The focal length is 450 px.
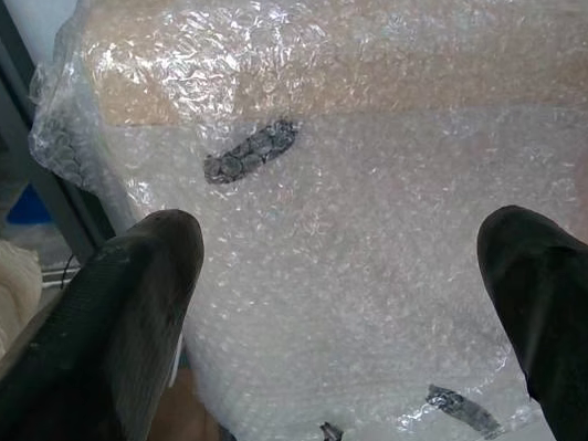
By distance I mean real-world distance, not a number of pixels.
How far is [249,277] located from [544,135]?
17.6 cm

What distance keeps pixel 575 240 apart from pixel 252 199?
176 mm

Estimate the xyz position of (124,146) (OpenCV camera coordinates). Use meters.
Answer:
(-0.086, -0.038, 0.230)

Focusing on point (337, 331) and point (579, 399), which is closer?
point (579, 399)

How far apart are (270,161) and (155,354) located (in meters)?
0.161

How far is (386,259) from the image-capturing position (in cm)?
25.5

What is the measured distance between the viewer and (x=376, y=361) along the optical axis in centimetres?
29.8

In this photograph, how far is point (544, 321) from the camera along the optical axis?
0.073m

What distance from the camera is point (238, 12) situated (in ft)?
0.661

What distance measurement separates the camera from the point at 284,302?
0.275m

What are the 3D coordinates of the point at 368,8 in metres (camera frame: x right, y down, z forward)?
(0.033, -0.095, 0.196)

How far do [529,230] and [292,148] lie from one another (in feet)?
0.498

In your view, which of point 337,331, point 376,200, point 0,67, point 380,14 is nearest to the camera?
point 380,14

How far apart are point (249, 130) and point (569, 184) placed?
17.0 centimetres

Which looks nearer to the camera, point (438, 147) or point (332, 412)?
point (438, 147)

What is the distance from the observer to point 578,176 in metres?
0.228

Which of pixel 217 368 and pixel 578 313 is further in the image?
pixel 217 368

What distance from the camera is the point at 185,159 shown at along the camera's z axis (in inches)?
9.02

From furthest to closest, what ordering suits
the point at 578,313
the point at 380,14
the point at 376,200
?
the point at 376,200
the point at 380,14
the point at 578,313

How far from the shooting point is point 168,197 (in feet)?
0.794

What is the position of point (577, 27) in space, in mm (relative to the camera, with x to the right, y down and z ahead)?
(127, -87, 193)

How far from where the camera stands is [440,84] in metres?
0.206
